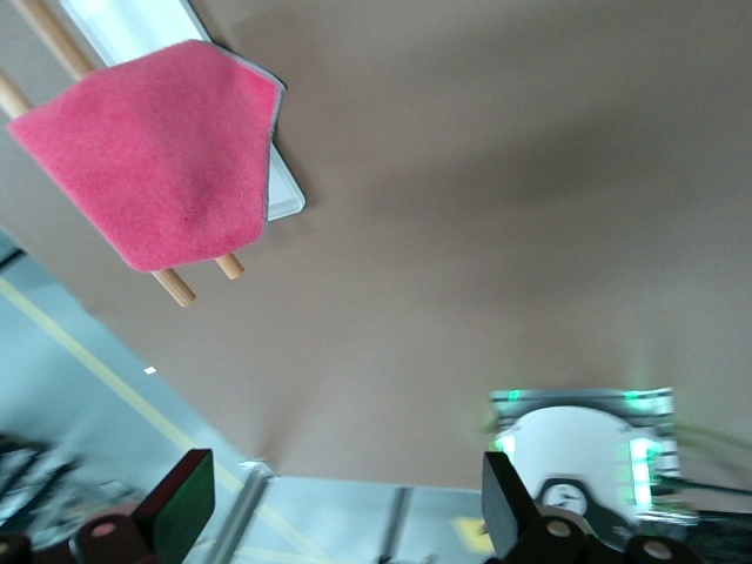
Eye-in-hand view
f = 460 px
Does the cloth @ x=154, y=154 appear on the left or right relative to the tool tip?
left
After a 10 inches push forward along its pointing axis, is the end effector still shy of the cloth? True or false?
false
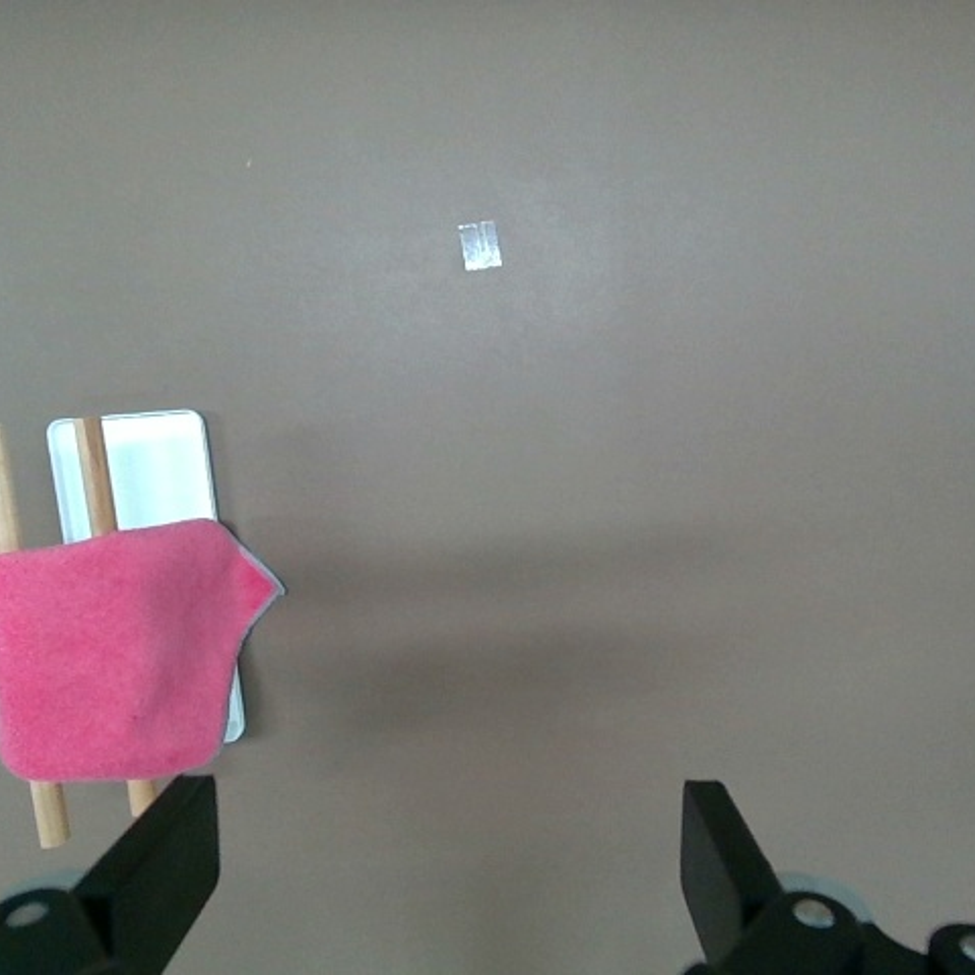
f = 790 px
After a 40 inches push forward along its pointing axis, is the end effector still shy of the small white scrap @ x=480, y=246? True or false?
false
